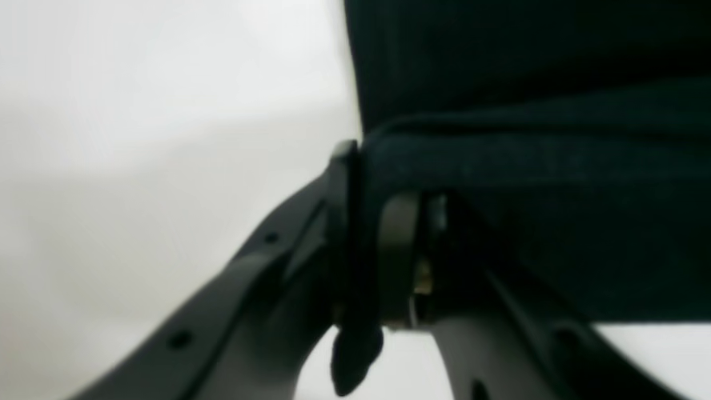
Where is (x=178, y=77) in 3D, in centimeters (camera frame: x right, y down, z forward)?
(-8.8, -6.2, 22.2)

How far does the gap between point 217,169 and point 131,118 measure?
2.22 inches

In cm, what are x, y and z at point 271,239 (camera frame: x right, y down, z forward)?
(-1.7, 0.8, 9.0)

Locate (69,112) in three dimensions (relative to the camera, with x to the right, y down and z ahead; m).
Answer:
(-0.156, -0.048, 0.244)

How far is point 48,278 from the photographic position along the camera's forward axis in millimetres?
262

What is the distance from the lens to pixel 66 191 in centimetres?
25.1

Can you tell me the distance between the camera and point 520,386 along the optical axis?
0.064m

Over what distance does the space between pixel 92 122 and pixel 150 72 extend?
45 mm

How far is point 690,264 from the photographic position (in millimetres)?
133

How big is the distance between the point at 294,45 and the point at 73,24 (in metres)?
0.131

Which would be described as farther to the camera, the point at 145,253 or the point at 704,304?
the point at 145,253

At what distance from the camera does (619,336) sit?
0.476ft

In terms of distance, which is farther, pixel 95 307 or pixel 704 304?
pixel 95 307

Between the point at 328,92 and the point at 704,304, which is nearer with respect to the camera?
the point at 704,304

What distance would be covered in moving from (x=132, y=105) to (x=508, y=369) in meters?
0.230

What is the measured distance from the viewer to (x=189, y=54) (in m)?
0.218

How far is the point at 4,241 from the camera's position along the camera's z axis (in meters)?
0.266

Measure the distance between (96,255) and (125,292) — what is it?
2.6cm

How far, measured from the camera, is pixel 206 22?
0.213 metres

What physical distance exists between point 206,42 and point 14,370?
0.768 ft

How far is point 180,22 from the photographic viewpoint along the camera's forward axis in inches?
8.56
